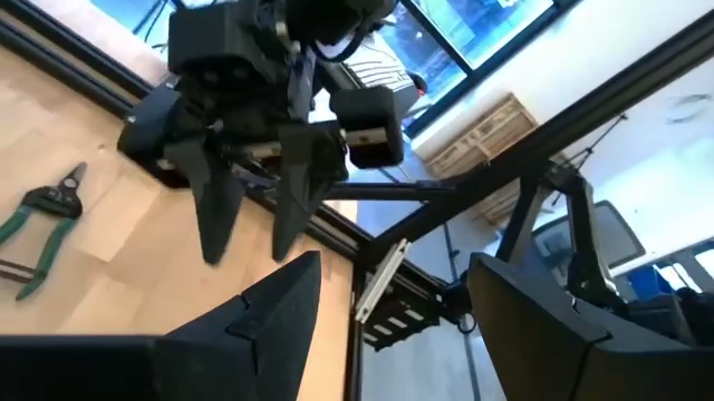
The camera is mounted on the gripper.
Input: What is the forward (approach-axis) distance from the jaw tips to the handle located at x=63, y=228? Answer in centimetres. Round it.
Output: 23 centimetres
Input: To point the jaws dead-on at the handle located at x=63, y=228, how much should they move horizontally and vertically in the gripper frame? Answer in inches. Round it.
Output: 12 inches left, 4 inches down
